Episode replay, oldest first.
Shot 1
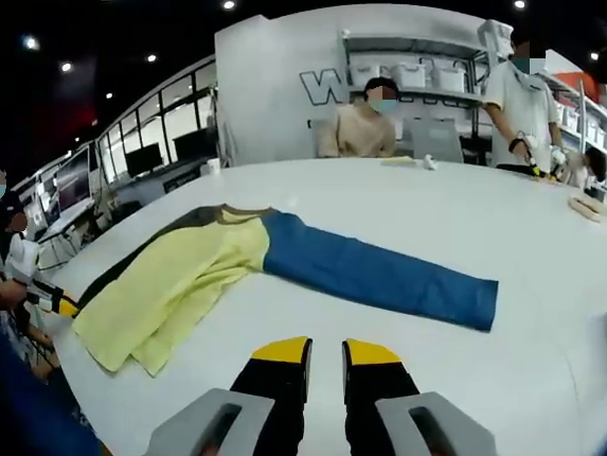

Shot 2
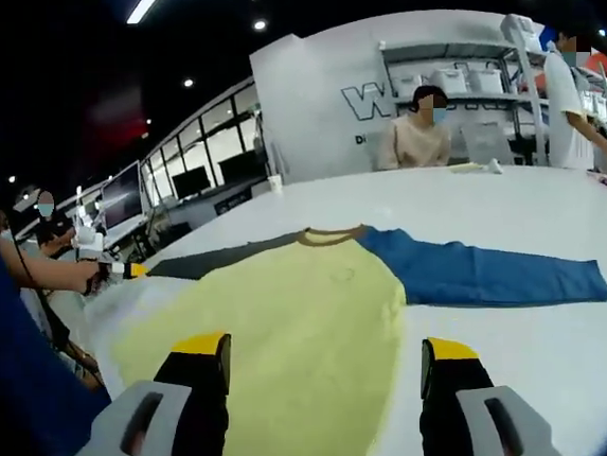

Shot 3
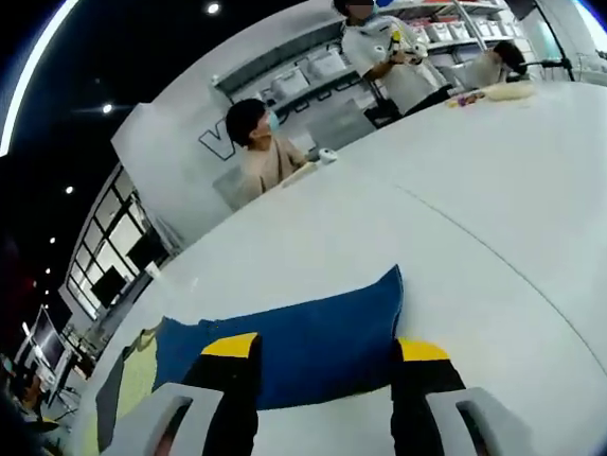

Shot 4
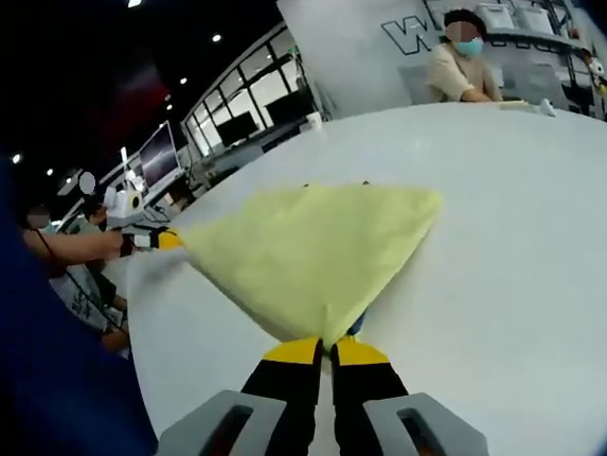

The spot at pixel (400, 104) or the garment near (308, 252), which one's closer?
The garment near (308, 252)
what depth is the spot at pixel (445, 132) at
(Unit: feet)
1.3 feet
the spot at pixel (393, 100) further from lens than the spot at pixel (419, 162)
Yes
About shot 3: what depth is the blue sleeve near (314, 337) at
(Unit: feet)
0.5 feet
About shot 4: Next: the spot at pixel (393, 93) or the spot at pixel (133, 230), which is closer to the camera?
The spot at pixel (133, 230)
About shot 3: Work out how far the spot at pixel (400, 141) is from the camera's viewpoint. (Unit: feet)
1.8 feet
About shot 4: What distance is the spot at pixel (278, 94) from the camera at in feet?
12.5 feet
